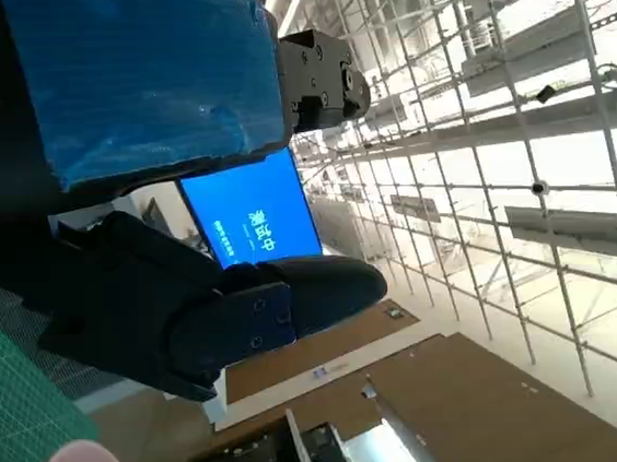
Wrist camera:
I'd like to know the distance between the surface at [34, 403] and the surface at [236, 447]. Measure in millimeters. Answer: approx. 2643 millimeters
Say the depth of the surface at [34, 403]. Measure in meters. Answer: approx. 0.418 meters
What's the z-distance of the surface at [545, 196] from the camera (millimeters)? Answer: approx. 3013 millimeters
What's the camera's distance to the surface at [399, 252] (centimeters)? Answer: approx. 488.3 centimeters
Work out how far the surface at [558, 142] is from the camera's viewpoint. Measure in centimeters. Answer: approx. 276.3 centimeters
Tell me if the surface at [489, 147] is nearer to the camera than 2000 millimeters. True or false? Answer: false
